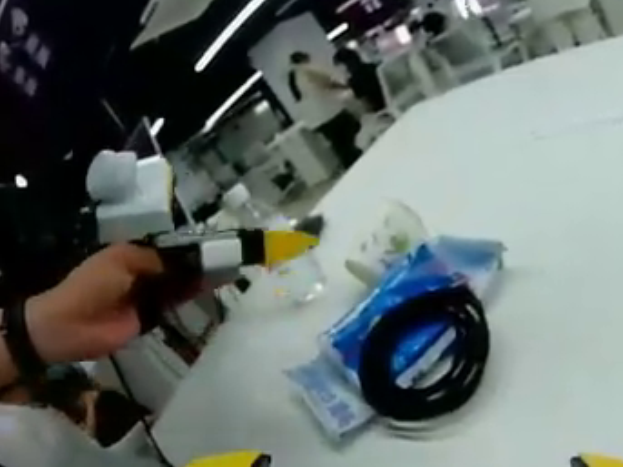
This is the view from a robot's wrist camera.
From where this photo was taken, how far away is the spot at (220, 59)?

4.785 m

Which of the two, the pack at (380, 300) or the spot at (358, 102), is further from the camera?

the spot at (358, 102)

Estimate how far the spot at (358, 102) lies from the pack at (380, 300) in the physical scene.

2.932 m

